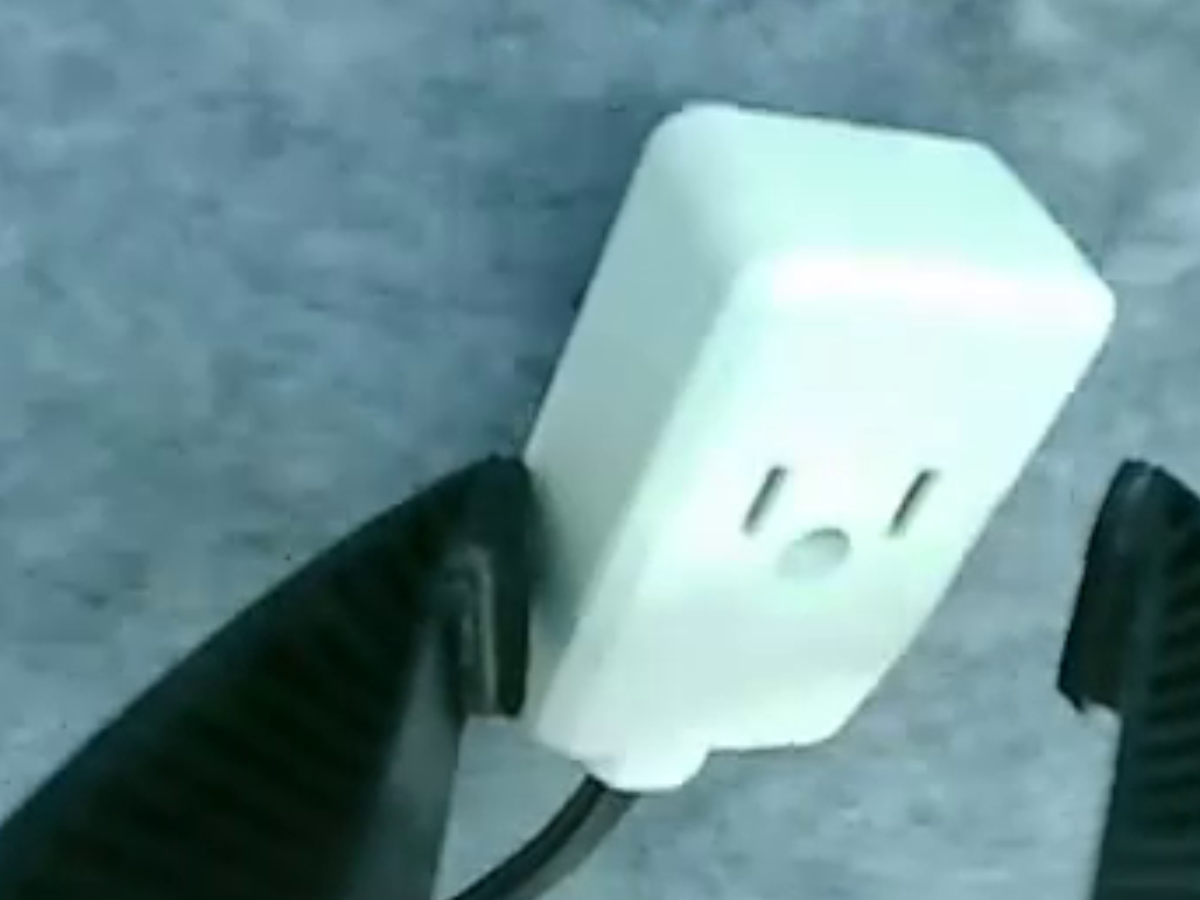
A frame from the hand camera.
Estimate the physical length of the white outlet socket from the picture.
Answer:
0.053 metres
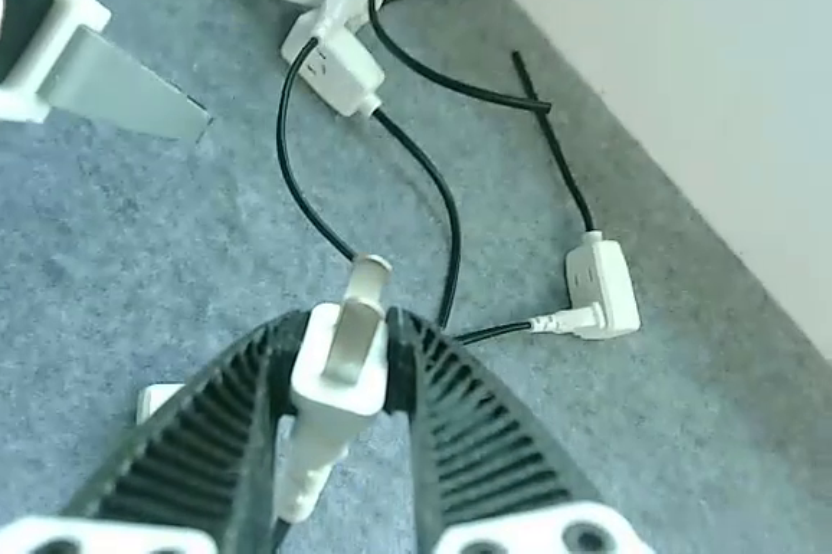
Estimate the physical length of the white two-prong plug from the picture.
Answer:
0.023 metres
